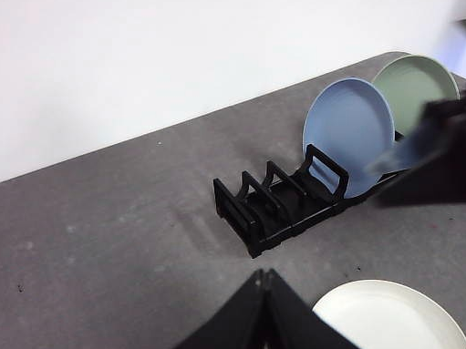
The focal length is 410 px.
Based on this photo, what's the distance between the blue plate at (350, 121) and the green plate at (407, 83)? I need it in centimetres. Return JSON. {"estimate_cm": 15.0}
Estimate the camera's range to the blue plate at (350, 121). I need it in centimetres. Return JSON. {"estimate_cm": 69.5}
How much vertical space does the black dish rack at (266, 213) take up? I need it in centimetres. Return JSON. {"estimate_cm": 7.5}
